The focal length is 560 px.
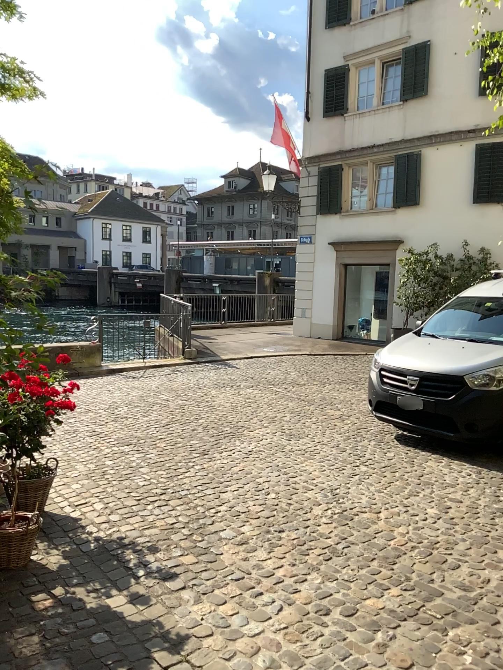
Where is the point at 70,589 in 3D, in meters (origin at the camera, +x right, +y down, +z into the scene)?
(-0.94, 1.32, 2.87)

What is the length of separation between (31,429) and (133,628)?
1250 millimetres

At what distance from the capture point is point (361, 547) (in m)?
3.33

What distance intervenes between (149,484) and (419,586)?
87.3 inches

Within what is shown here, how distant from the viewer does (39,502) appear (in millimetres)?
3295

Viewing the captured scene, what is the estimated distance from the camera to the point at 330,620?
2566mm

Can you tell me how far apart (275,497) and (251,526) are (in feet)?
1.75

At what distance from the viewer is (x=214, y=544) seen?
3338 millimetres

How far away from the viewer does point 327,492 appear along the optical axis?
4.22 metres

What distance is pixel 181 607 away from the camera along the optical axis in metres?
2.70

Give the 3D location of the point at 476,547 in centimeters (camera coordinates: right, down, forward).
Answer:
(135, 129, 336)

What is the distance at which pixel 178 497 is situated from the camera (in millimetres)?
4078

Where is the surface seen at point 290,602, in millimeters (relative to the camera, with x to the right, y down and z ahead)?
(186, 1311, 2713)

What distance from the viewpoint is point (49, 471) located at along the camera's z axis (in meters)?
3.36

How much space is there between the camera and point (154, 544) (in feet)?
11.0
